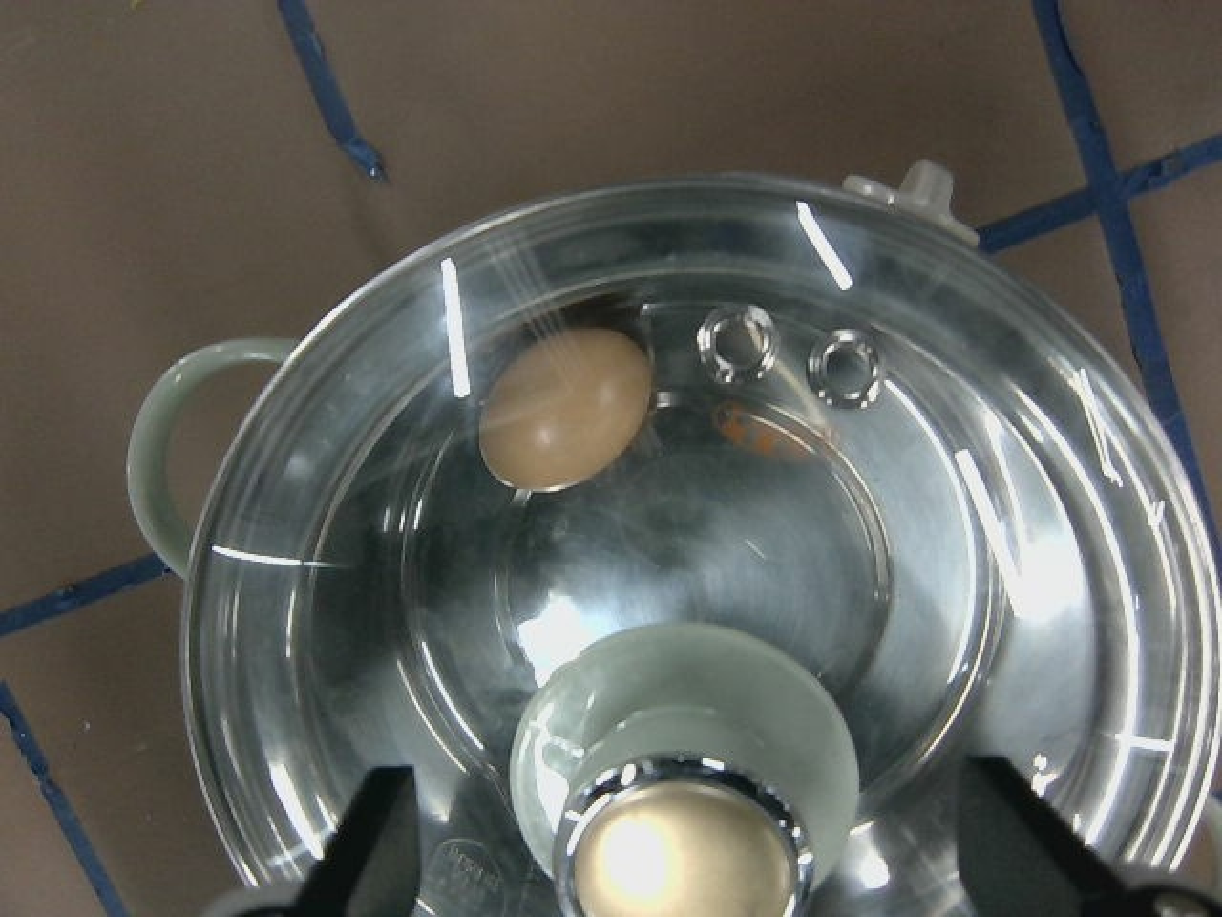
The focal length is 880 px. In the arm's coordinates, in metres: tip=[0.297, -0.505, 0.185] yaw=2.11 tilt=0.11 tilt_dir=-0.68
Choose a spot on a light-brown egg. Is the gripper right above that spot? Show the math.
Light-brown egg: pixel (566, 409)
Going straight down, the gripper lands at: (688, 678)
Gap right in the picture ≈ -0.037 m
Gap up in the picture ≈ 0.059 m
Picture right, in the arm's axes = (cos(yaw), sin(yaw)) = (cos(2.11), sin(2.11)) = (-0.513, 0.858)
Picture up, in the arm's axes = (-sin(yaw), cos(yaw)) = (-0.858, -0.513)
Move = gap right * picture right + gap up * picture up = -0.037 * (-0.513, 0.858) + 0.059 * (-0.858, -0.513) = (-0.032, -0.062) m
New position = tip + move = (0.297, -0.505) + (-0.032, -0.062) = (0.265, -0.567) m
Distance to move = sqrt((-0.032)^2 + (-0.062)^2) = 0.070 m
Lined up (within 0.02 m)? 0.070 >= 0.02, so no
